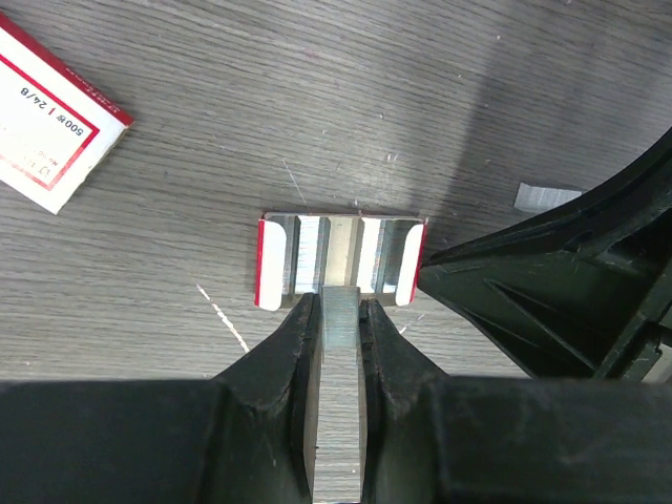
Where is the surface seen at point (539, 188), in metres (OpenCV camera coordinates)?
(0.093, -0.029, 0.206)

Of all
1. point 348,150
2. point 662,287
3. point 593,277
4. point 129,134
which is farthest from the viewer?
point 348,150

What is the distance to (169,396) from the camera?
0.110 feet

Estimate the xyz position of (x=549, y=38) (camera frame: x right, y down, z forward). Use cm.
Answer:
(8.8, -8.7, 18.3)

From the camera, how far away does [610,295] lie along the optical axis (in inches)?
5.44

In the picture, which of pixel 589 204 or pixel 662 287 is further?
pixel 589 204

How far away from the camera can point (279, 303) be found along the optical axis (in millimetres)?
189

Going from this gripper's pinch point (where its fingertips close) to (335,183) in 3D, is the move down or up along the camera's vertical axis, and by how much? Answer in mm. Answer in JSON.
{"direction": "up", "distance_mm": 47}

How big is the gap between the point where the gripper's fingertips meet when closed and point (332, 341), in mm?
12

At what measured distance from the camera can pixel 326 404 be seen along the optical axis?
0.748 feet

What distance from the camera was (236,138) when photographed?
0.17 m

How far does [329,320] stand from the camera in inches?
5.57

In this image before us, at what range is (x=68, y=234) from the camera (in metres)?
0.17

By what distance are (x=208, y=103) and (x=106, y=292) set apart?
8.4cm

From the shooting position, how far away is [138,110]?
0.515 feet

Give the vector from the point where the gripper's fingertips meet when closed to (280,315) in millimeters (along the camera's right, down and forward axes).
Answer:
(-24, 9, 52)

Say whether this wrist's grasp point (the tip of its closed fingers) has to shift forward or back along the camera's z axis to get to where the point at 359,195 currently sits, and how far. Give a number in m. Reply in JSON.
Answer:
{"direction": "forward", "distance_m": 0.040}

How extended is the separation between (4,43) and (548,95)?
197 mm

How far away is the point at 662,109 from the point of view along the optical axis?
0.21 meters

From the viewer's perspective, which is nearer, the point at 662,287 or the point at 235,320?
the point at 662,287

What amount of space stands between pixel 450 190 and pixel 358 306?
8.9cm

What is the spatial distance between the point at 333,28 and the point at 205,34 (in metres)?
0.04

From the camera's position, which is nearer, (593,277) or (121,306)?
(593,277)

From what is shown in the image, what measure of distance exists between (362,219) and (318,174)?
0.086ft

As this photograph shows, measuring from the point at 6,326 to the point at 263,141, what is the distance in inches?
4.77

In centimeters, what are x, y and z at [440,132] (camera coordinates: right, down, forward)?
(4.3, -4.9, 18.7)

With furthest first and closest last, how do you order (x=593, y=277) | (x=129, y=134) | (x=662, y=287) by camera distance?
(x=129, y=134), (x=593, y=277), (x=662, y=287)
